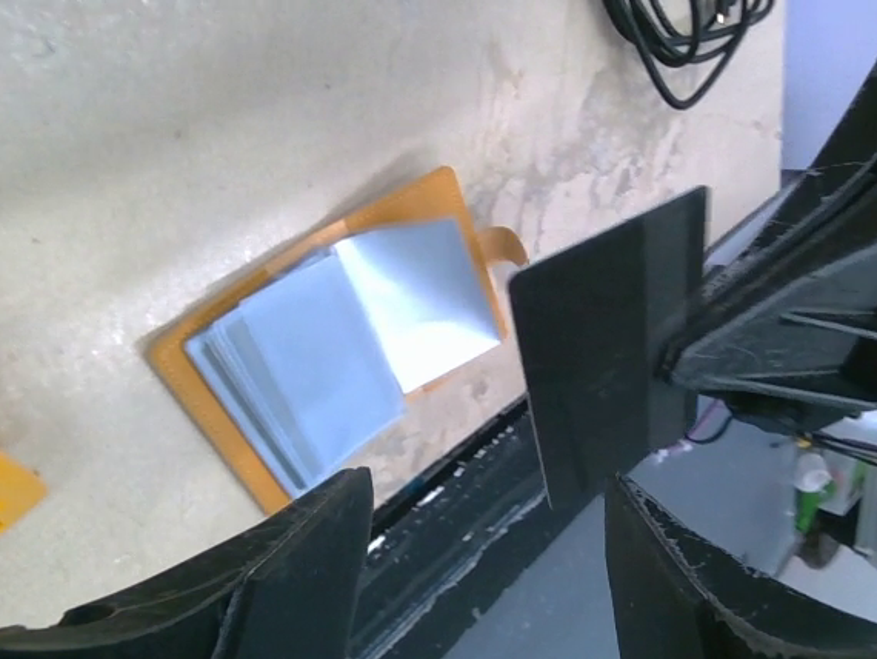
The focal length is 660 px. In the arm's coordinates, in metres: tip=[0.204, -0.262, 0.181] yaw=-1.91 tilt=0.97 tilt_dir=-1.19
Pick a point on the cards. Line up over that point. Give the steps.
Cards: at (320, 345)
Spot straight below the gripper: (179, 357)
Gap right in the picture ≈ 0.060 m
Gap up in the picture ≈ -0.004 m
Picture right, in the arm's axes = (cos(yaw), sin(yaw)) = (cos(-1.91), sin(-1.91)) = (-0.333, -0.943)
Picture up, in the arm's axes = (-sin(yaw), cos(yaw)) = (0.943, -0.333)
Move = gap right × picture right + gap up × picture up = 0.060 × (-0.333, -0.943) + (-0.004) × (0.943, -0.333) = (-0.024, -0.055) m
Target = tip + move = (0.204, -0.262) + (-0.024, -0.055) = (0.180, -0.317) m
Distance to move = √((-0.024)² + (-0.055)²) = 0.060 m
Lined up before the move (within 0.02 m)? 0.060 ≥ 0.02, so no
